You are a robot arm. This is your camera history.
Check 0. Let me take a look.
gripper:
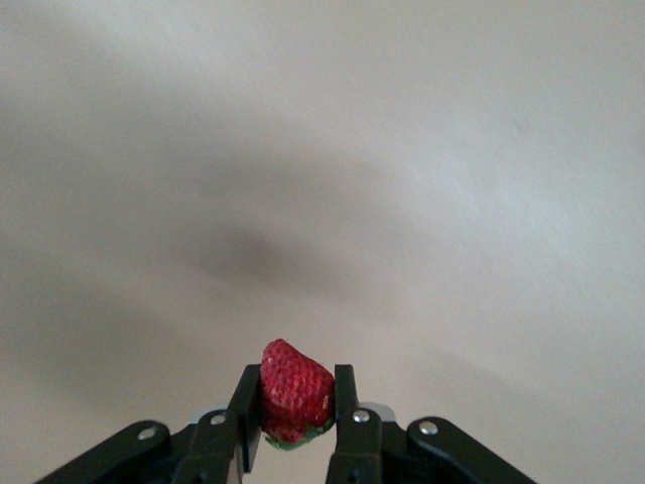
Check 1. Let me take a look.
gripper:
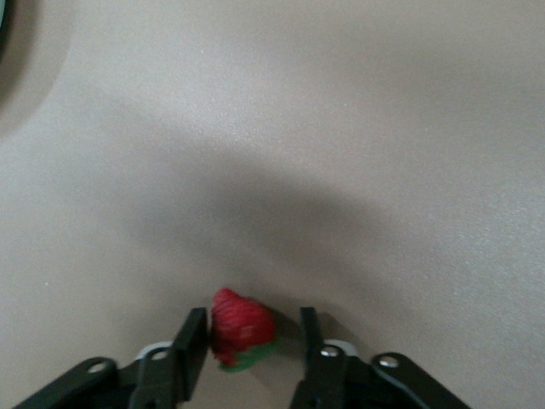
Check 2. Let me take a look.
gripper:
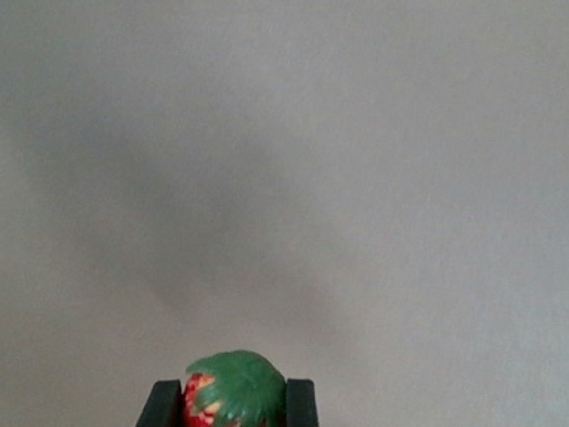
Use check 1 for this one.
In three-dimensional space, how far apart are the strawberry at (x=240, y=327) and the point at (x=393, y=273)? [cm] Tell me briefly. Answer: Roughly 7.1 cm in a straight line.
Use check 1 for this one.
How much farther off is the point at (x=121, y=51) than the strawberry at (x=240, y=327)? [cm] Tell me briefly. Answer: My estimate is 7.1 cm.
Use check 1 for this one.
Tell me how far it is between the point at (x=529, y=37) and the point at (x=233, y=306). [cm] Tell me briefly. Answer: Approximately 17.3 cm.
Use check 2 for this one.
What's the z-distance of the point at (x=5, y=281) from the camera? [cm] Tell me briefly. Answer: 27.1 cm from the camera.
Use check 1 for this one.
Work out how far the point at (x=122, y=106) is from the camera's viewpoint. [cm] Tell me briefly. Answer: About 20.6 cm.
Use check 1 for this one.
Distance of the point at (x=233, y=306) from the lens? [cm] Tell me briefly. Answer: The camera is 14.9 cm from the point at (x=233, y=306).
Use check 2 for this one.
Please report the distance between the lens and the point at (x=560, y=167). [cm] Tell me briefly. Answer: Roughly 23.9 cm from the viewpoint.
